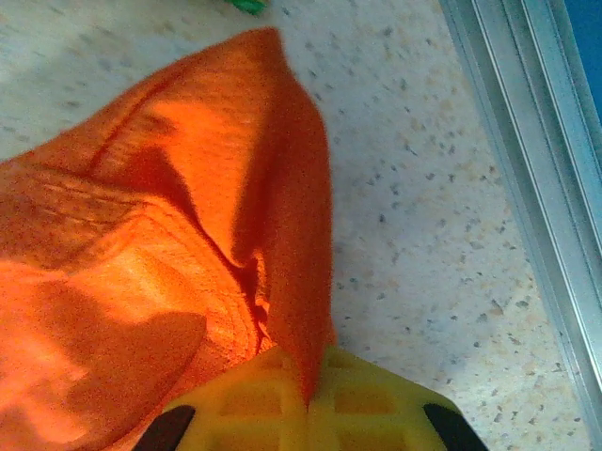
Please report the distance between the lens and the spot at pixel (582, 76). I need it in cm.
11.9 cm
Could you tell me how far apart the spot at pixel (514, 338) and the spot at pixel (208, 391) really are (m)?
0.108 m
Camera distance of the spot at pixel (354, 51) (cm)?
11.5 cm
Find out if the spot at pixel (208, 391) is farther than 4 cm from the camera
yes
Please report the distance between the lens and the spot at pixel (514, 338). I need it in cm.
12.6 cm
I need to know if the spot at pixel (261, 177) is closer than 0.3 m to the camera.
yes
